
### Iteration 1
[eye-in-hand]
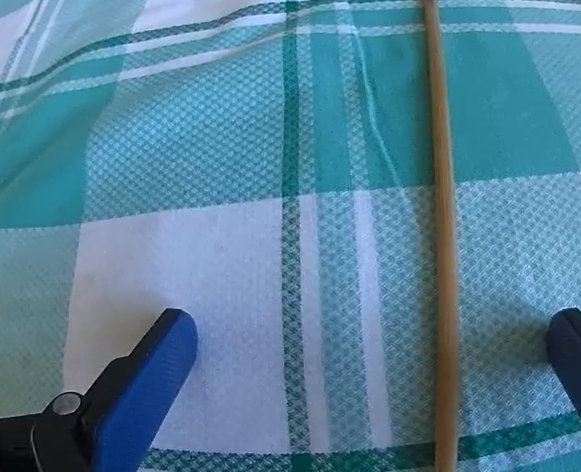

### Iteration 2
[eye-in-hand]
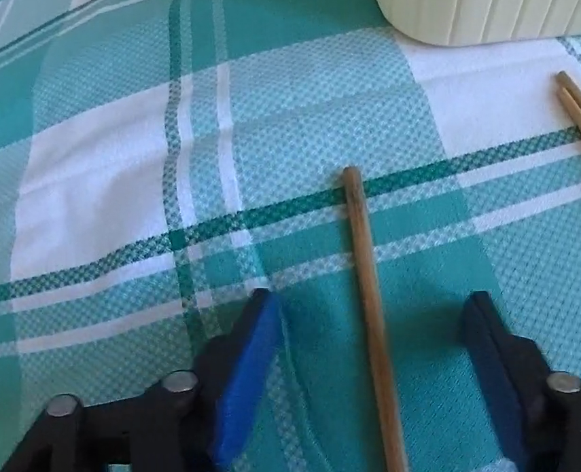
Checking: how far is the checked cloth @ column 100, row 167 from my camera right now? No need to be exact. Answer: about 15 centimeters
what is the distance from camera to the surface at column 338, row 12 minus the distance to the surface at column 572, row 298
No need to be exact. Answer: about 6 centimeters
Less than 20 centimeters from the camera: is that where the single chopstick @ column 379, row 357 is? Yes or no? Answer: yes
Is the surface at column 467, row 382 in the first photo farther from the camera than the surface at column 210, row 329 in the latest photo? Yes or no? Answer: no
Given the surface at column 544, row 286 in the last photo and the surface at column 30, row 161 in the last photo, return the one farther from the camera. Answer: the surface at column 30, row 161 in the last photo
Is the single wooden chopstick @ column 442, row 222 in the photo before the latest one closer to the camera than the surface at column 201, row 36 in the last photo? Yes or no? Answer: yes
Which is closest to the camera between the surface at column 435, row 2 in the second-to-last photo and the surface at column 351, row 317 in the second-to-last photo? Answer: the surface at column 351, row 317 in the second-to-last photo
